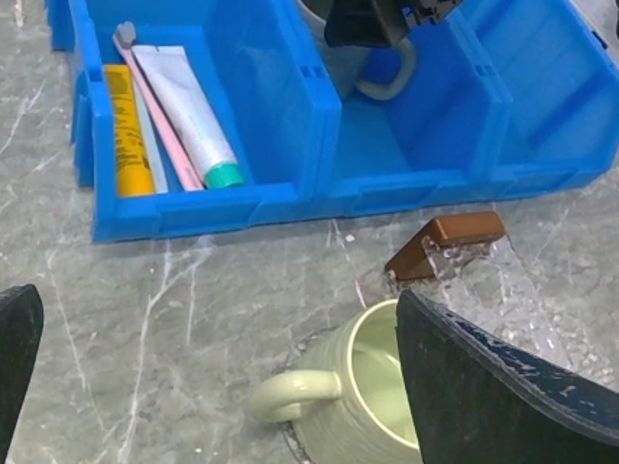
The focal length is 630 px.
### From where the camera is, is point x=109, y=330 the more distant one compared to point x=485, y=0?
1: Yes
2: No
2: No

### Point x=569, y=152 or point x=70, y=97, which one's closer?
1: point x=70, y=97
2: point x=569, y=152
1: point x=70, y=97

### Please estimate how far point x=485, y=0 lies from point x=70, y=97.
1: 66 centimetres
2: 44 centimetres
3: 30 centimetres
4: 99 centimetres
2: 44 centimetres

### Estimate how far from the lens point x=15, y=229 is.
1: 26 centimetres
2: 17 centimetres
3: 41 centimetres
3: 41 centimetres

### Please tell me the depth of point x=158, y=129 as seen from the camera.
1: 48 centimetres
2: 22 centimetres
3: 33 centimetres
1: 48 centimetres

